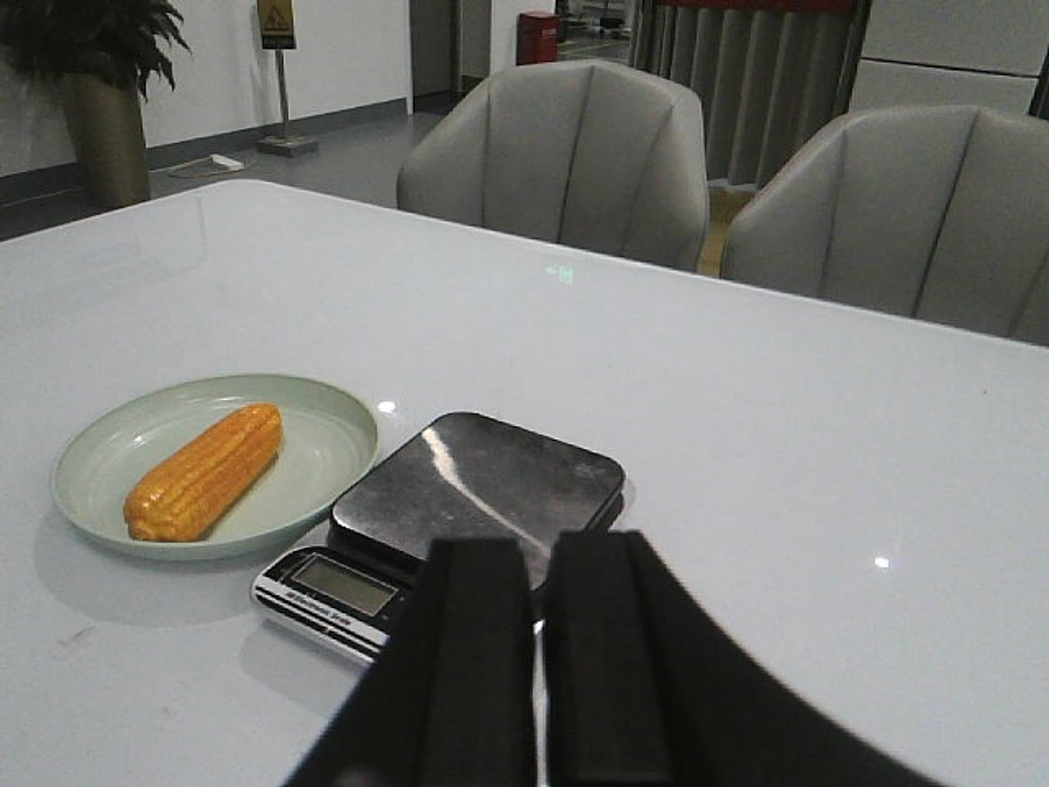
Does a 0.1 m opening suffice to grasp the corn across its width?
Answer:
Yes
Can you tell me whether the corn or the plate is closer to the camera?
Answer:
The corn
